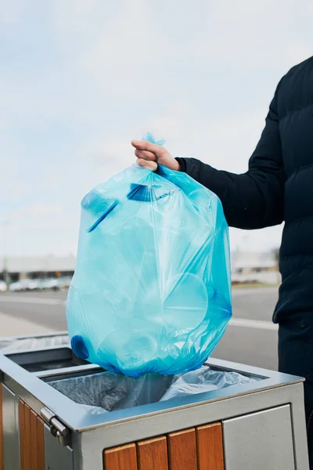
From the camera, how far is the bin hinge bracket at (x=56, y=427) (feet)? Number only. 4.4
